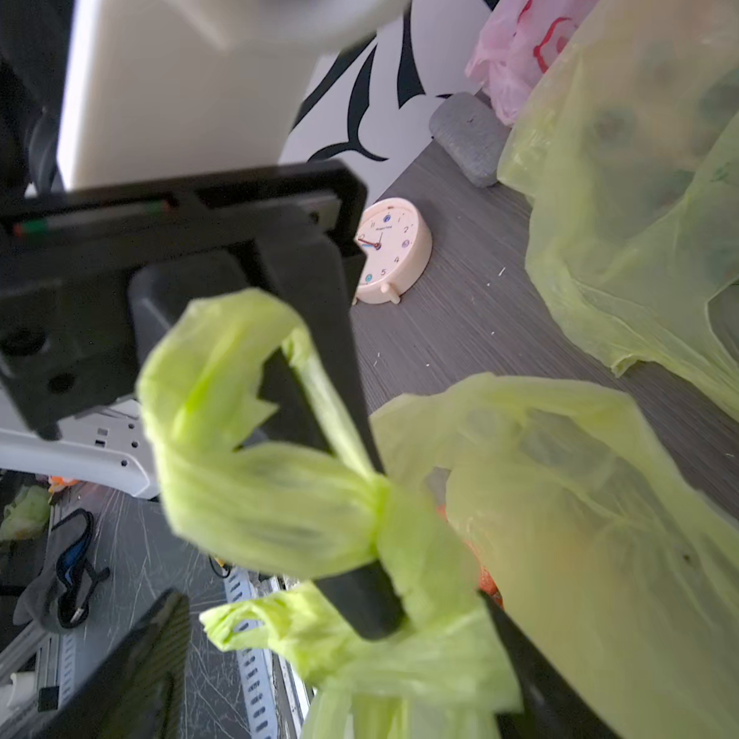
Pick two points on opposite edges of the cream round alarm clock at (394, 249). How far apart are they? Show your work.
Actual size ≈ 13.3 cm
Edges: (394, 197), (394, 302)
Size in the image = 302 - 197 = 105 px
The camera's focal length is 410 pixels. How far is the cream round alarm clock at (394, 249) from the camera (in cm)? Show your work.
Distance from the camera = focal length * actual size / size in the image = 410 * 13.3 / 105 = 51.9 cm
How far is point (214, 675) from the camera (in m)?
0.469
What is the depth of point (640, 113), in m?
0.370
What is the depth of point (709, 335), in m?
0.295
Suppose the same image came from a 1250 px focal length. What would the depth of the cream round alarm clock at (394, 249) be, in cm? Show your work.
Distance from the camera = focal length * actual size / size in the image = 1250 * 13.3 / 105 = 158.3 cm
